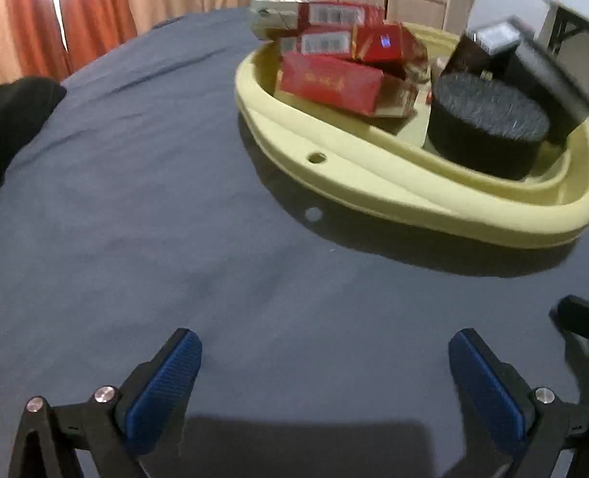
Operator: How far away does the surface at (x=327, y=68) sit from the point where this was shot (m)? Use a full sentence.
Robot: In camera coordinates, the surface at (x=327, y=68) has a depth of 0.136 metres.
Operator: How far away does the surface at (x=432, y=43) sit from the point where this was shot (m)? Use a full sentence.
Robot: In camera coordinates, the surface at (x=432, y=43) has a depth of 0.233 metres.
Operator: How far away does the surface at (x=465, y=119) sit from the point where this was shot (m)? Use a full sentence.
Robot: In camera coordinates, the surface at (x=465, y=119) has a depth of 0.113 metres.
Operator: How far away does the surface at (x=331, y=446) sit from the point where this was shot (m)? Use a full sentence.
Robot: In camera coordinates, the surface at (x=331, y=446) has a depth of 0.087 metres.
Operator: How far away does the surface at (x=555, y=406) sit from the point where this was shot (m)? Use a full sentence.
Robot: In camera coordinates, the surface at (x=555, y=406) has a depth of 0.047 metres.
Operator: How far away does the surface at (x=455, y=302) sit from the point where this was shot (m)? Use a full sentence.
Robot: In camera coordinates, the surface at (x=455, y=302) has a depth of 0.116 metres.
